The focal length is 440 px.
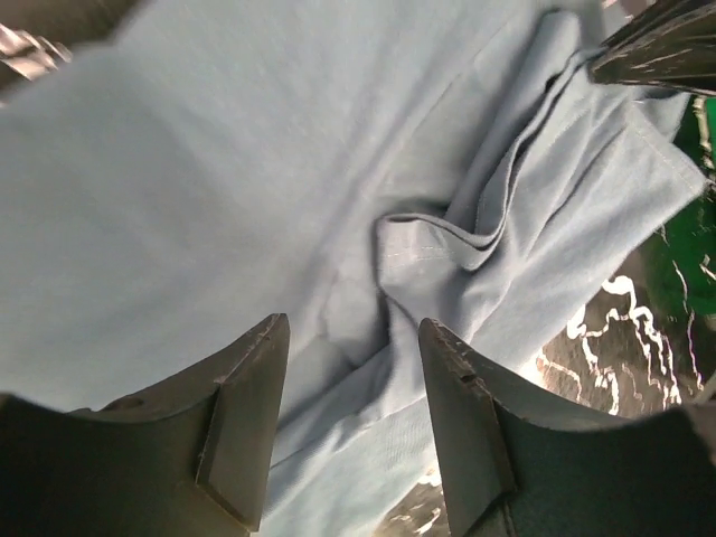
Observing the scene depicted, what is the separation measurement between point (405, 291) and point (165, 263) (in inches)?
4.06

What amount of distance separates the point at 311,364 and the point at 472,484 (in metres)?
0.122

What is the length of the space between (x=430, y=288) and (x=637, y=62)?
13.7 centimetres

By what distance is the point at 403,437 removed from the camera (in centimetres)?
22.0

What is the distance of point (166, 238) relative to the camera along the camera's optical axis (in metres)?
0.160

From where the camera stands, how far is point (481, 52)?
0.657 ft

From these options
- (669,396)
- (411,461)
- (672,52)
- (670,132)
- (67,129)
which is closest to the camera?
(67,129)

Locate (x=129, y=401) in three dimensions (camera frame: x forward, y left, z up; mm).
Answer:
(76, 40, -23)

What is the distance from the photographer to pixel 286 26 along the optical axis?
16.2cm

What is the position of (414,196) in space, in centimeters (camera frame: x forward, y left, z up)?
(19.9, -2.5, 3.5)

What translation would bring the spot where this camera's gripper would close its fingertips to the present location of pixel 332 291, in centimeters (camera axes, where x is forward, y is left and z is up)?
(3.9, 1.0, 1.1)

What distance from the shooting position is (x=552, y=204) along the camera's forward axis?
0.725 ft

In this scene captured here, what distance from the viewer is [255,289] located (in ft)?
0.576

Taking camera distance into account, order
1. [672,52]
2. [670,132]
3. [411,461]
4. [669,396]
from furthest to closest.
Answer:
[669,396], [670,132], [411,461], [672,52]

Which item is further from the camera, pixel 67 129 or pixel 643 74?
pixel 643 74

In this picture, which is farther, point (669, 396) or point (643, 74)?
point (669, 396)

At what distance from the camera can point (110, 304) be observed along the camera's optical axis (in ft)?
0.517

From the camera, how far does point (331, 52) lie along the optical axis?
17.1cm

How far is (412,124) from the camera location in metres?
0.191

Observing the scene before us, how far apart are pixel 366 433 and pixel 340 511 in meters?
0.043

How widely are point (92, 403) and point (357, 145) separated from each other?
5.66 inches

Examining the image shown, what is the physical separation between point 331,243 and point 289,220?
0.067 feet

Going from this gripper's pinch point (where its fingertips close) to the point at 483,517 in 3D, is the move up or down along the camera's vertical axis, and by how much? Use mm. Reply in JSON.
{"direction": "down", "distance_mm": 25}

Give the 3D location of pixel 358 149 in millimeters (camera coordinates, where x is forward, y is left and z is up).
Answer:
(182, 0, 52)

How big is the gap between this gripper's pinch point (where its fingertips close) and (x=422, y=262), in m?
0.068

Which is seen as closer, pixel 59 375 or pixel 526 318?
pixel 59 375

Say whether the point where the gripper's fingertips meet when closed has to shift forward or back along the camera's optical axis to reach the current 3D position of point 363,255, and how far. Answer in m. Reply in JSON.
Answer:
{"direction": "forward", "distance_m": 0.042}
